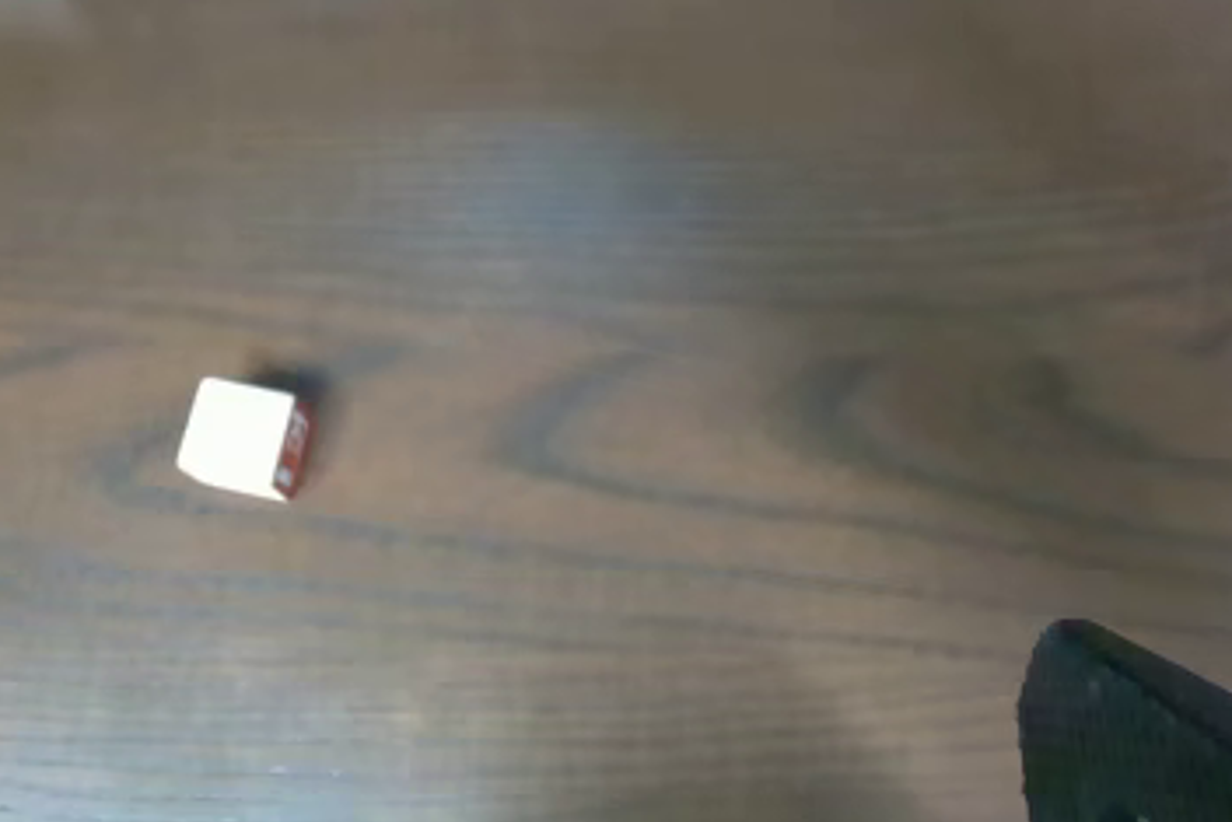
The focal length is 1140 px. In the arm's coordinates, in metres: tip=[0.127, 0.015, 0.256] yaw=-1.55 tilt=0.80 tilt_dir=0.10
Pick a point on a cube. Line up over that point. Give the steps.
Cube: at (243, 449)
Spot straight below the gripper: (535, 730)
Offset right in the picture ≈ -0.087 m
Offset up in the picture ≈ 0.082 m
Picture right, in the arm's axes = (cos(yaw), sin(yaw)) = (cos(-1.55), sin(-1.55)) = (0.021, -1.000)
Picture up, in the arm's axes = (-sin(yaw), cos(yaw)) = (1.000, 0.021)
Move = offset right × picture right + offset up × picture up = -0.087 × (0.021, -1.000) + 0.082 × (1.000, 0.021) = (0.080, 0.089) m
Goal = tip + move = (0.127, 0.015) + (0.080, 0.089) = (0.207, 0.104) m
Length of the move = √(0.080² + 0.089²) = 0.120 m
Already lined up (within 0.02 m)? 0.120 ≥ 0.02, so no
